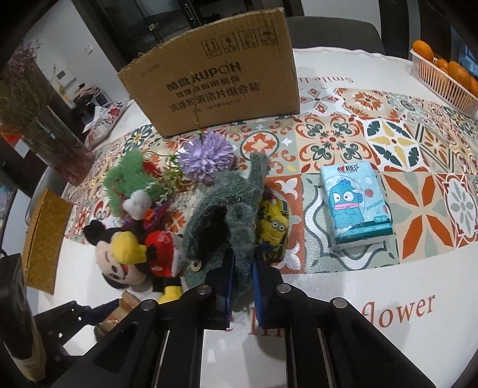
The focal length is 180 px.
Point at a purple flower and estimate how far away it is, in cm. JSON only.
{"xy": [206, 161], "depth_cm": 17.4}
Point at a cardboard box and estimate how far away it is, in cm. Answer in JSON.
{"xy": [215, 84], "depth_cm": 19.6}
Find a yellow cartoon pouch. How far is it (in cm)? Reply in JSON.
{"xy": [273, 230], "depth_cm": 13.9}
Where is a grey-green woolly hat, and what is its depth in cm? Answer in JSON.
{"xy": [227, 218], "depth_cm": 10.7}
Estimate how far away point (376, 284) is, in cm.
11.4
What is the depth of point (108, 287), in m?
0.188
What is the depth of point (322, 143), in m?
0.195
